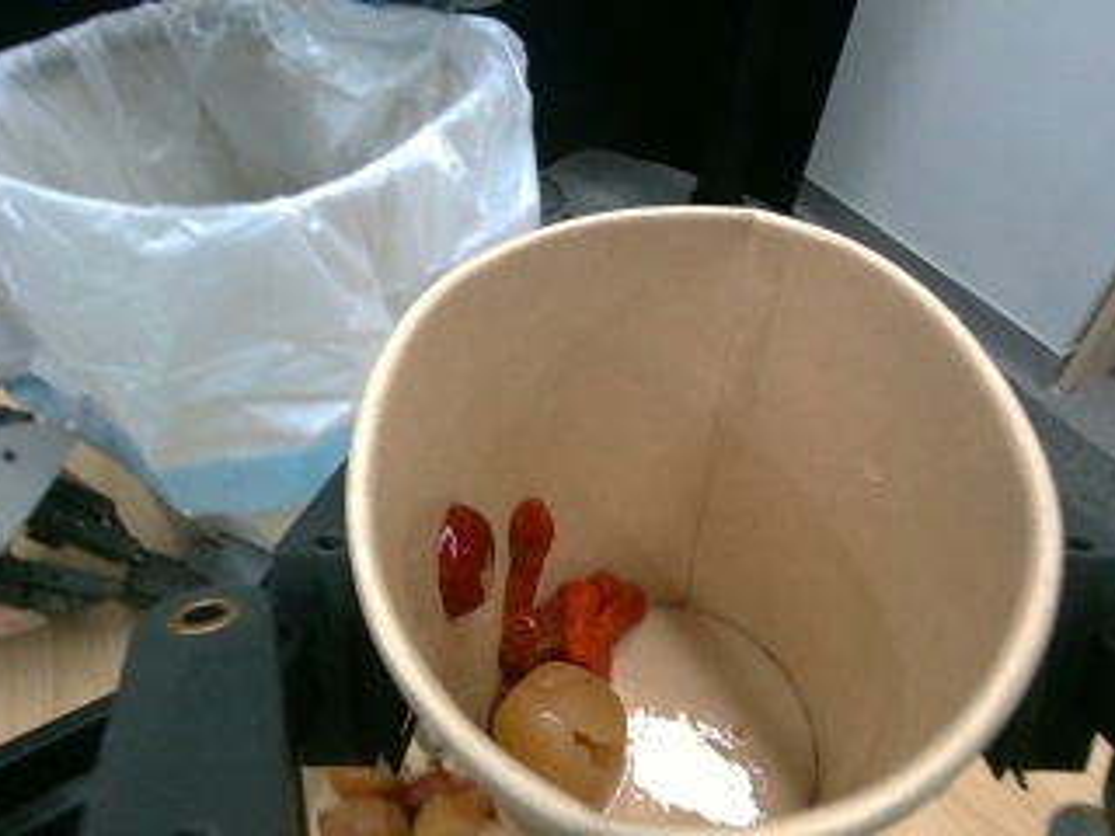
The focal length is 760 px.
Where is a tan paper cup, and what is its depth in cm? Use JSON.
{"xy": [677, 370], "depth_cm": 12.4}
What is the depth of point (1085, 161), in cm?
129.9
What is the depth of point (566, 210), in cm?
179.7
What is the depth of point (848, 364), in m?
0.099
